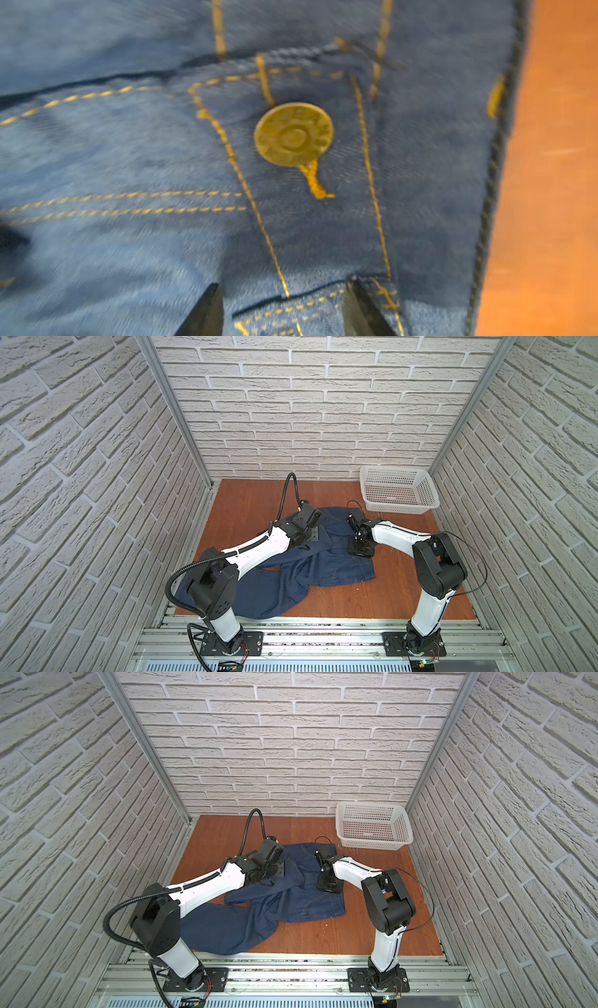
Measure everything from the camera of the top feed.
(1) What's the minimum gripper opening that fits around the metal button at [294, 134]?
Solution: About 2.4 cm.
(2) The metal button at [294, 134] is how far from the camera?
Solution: About 7.8 cm.
